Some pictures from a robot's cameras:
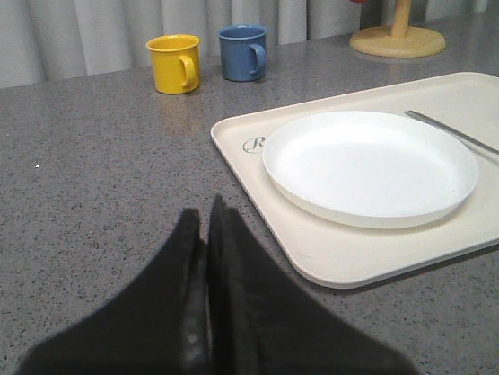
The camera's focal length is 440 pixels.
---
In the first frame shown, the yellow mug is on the left.
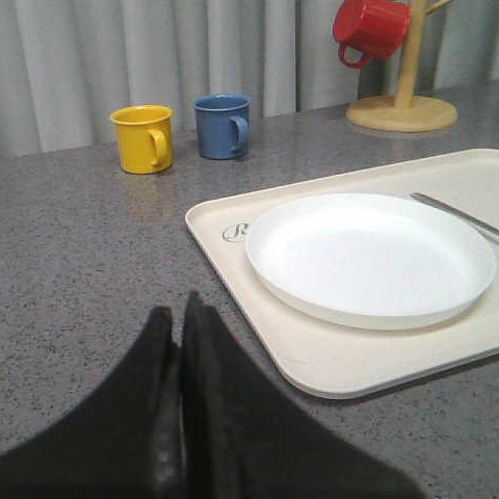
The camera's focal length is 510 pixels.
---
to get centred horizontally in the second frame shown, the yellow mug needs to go right.
